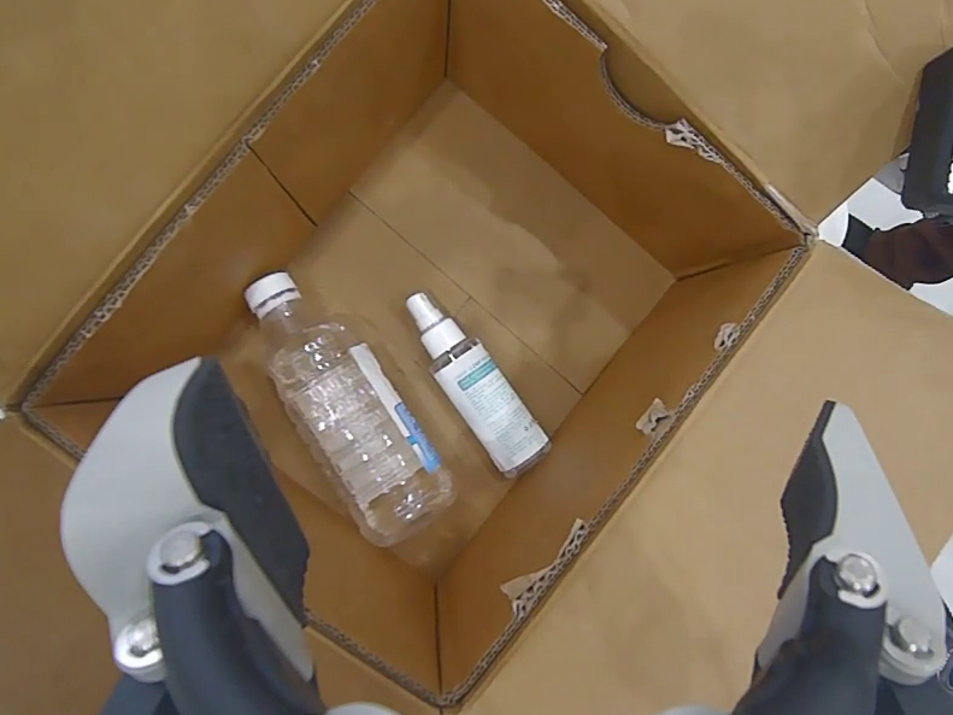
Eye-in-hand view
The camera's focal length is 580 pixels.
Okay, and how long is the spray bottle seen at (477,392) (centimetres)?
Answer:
It measures roughly 14.0 cm.
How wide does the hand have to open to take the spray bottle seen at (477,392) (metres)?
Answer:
I'd say 0.040 m.
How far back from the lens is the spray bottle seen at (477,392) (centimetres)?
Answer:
Its depth is about 38.6 cm.
